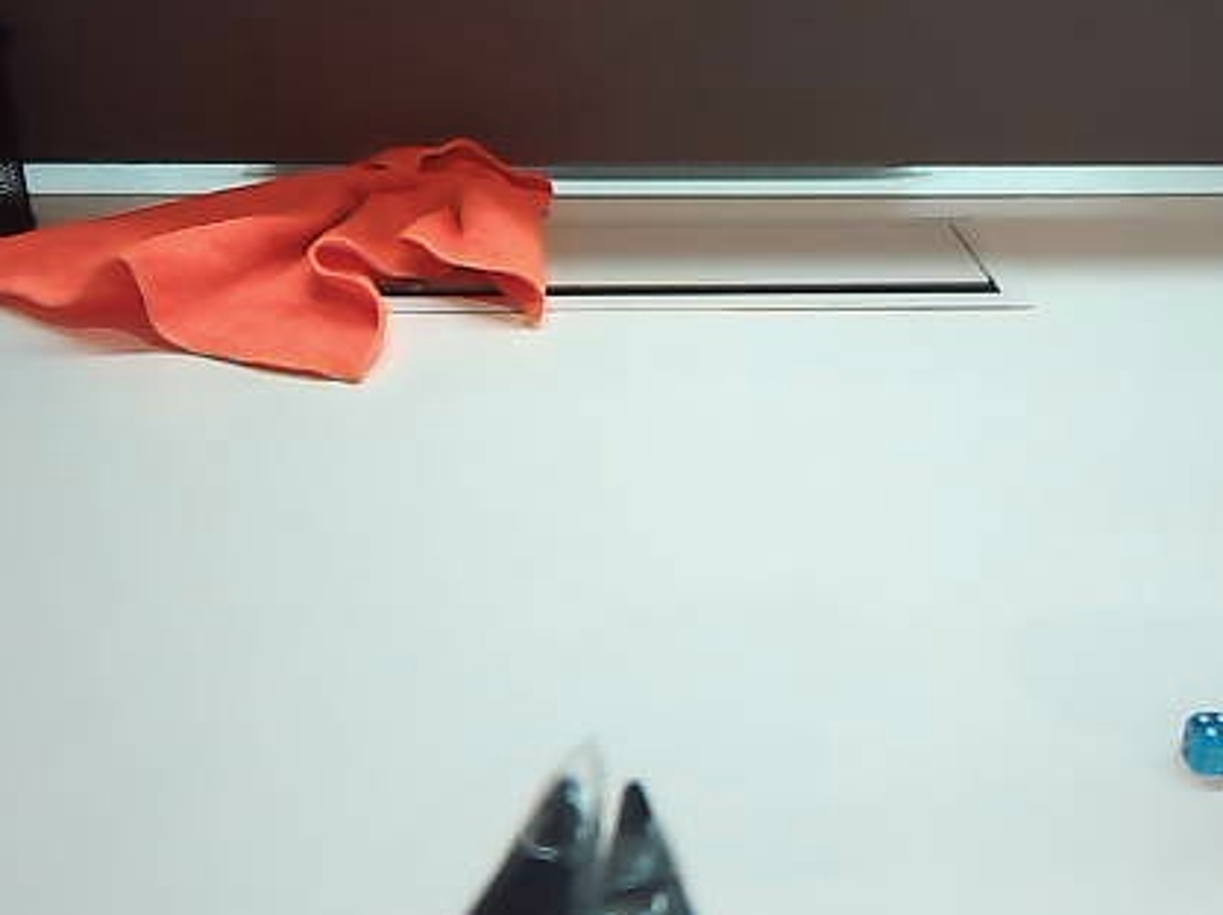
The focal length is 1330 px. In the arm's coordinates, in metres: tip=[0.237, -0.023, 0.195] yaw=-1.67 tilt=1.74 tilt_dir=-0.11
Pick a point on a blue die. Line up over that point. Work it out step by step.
Blue die: at (1209, 740)
Spot straight below the gripper: below the image
Error right in the image ~ 0.132 m
Error up in the image ~ 0.208 m
Image right, in the arm's axes = (cos(yaw), sin(yaw)) = (cos(-1.67), sin(-1.67)) = (-0.099, -0.995)
Image up, in the arm's axes = (-sin(yaw), cos(yaw)) = (0.995, -0.099)
Move = error right * image right + error up * image up = 0.132 * (-0.099, -0.995) + 0.208 * (0.995, -0.099) = (0.194, -0.152) m
Goal = tip + move = (0.237, -0.023) + (0.194, -0.152) = (0.431, -0.175) m
Distance to move = sqrt(0.194**2 + (-0.152)**2) = 0.246 m
Lined up already (within 0.02 m)? 0.246 >= 0.02, so no
